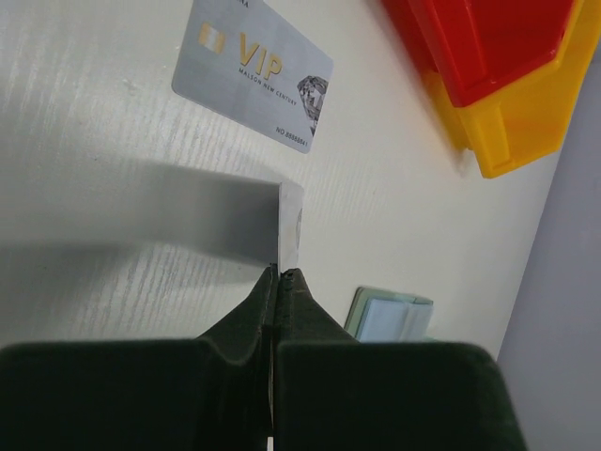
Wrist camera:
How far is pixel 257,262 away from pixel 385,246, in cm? About 13.5 cm.
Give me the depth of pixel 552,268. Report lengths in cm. Maybe 77.3 cm.
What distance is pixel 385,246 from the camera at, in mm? It's roughly 297 mm from the lens.
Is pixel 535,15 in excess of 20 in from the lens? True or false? False.
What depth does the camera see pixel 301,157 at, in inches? Roughly 8.0 in from the viewpoint.
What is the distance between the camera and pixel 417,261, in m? Estimated at 0.349 m.
